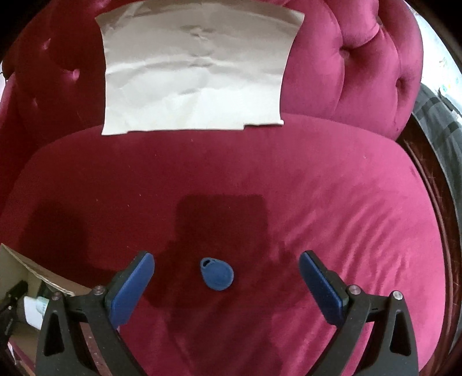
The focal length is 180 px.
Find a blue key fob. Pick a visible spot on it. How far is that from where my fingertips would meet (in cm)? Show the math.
Where the fingertips would meet: at (229, 249), depth ≈ 12.9 cm
Blue key fob: at (217, 273), depth ≈ 14.9 cm
Ahead = object depth − fingertip depth = 14.9 − 12.9 = 2.0 cm
Right of the fingertips ≈ -1.1 cm
Down from the fingertips ≈ 2.9 cm
Distance = √(ahead² + right² + down²) = √(2.0² + (-1.1)² + 2.9²) = 3.7 cm
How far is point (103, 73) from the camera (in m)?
0.201
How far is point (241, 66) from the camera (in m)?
0.224
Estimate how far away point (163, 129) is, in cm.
24.6
